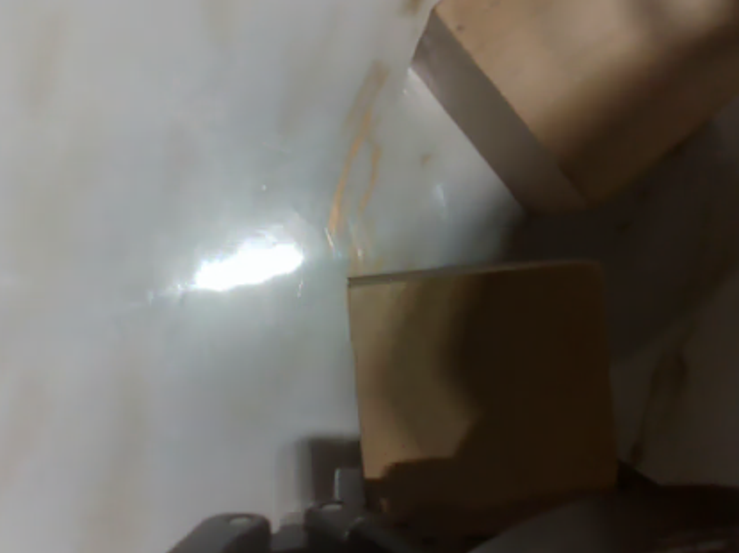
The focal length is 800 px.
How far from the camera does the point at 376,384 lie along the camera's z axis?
183mm

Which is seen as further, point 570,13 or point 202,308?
point 202,308

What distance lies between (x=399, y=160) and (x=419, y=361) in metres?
0.079

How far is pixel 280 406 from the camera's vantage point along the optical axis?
0.242 metres

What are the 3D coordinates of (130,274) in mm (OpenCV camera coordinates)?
(-72, -1, 240)

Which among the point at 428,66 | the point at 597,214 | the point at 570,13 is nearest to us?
the point at 570,13

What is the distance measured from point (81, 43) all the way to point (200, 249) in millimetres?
70

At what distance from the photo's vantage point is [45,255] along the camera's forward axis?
24.0 centimetres

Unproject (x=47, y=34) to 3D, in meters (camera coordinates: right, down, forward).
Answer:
(-0.096, -0.072, 0.238)

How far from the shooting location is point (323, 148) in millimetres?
241

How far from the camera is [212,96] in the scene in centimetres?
24.0

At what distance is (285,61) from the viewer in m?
0.240

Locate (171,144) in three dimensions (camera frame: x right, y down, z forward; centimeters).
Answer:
(-5.9, -3.9, 24.0)

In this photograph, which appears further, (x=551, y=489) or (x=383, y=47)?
(x=383, y=47)

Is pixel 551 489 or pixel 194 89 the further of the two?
pixel 194 89

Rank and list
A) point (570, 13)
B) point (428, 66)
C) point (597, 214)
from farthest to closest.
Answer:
point (597, 214) → point (428, 66) → point (570, 13)

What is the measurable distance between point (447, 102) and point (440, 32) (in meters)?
0.042

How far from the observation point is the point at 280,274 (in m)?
0.241

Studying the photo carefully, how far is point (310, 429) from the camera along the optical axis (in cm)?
24.2

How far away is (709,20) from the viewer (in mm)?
183

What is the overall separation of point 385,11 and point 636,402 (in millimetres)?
138

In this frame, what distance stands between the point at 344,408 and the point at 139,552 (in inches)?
3.02

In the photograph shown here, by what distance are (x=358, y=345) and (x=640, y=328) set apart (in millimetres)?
103
